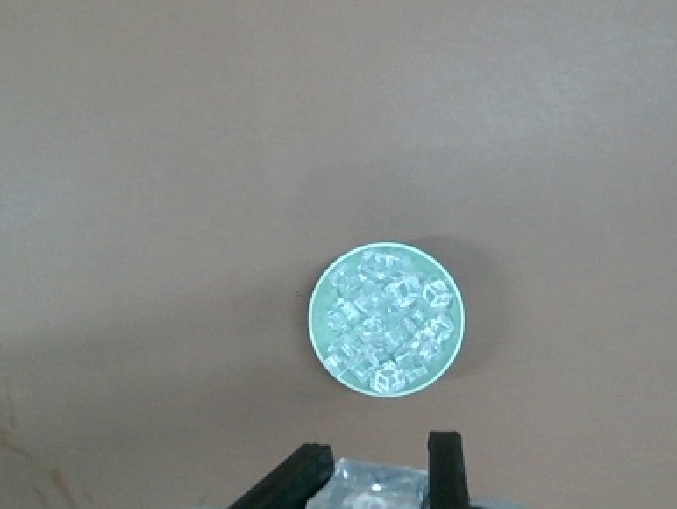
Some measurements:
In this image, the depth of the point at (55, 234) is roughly 67 cm.
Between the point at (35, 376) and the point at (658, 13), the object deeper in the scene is the point at (35, 376).
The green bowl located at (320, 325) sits 61 cm from the camera.
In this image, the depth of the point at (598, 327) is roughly 61 cm.
